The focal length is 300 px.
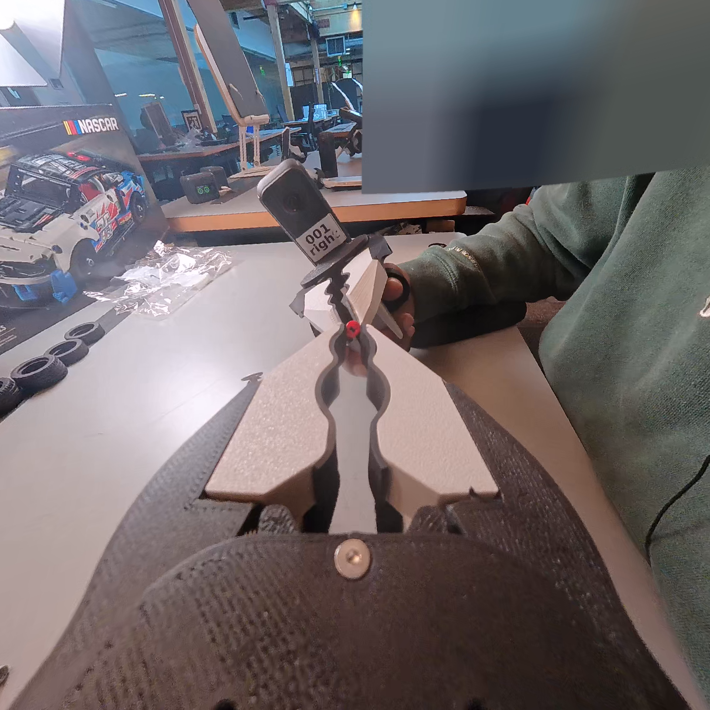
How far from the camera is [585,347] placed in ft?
0.810

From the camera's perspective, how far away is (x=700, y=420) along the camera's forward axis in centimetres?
15.4

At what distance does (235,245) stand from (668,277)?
74.0 cm

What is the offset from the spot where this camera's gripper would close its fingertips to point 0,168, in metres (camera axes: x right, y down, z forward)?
(-0.475, -0.235, 0.246)

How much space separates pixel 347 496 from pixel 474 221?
2.232 ft

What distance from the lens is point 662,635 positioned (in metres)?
0.154

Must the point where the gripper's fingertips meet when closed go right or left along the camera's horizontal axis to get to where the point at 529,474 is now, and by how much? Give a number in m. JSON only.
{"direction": "right", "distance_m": 0.040}

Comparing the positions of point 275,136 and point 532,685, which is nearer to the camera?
point 532,685

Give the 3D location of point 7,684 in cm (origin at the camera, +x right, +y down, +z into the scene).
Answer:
(-18.8, 17.8, 16.1)

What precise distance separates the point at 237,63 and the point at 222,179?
1.635 ft

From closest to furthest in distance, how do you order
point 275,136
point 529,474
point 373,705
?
point 373,705, point 529,474, point 275,136

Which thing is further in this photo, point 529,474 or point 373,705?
point 529,474

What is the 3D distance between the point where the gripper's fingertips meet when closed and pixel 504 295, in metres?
0.283

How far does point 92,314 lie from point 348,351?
0.507 meters

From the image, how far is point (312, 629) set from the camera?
0.043 m

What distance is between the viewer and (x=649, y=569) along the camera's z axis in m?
0.176

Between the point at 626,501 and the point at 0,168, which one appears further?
the point at 0,168

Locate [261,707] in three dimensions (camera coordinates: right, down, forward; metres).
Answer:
(-0.011, 0.043, 0.036)

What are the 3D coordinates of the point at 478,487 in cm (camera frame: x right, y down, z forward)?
(2.7, 2.9, 6.6)

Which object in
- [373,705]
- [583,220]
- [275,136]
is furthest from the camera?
[275,136]

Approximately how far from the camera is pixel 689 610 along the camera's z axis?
150 mm

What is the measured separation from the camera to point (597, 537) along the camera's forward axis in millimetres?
190

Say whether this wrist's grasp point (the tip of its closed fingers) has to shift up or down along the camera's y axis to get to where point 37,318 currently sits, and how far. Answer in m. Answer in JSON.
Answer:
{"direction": "up", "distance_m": 0.040}

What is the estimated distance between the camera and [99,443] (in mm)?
283

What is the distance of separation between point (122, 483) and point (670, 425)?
0.387m

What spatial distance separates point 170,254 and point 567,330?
67.5 centimetres

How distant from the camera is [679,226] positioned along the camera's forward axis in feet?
0.591
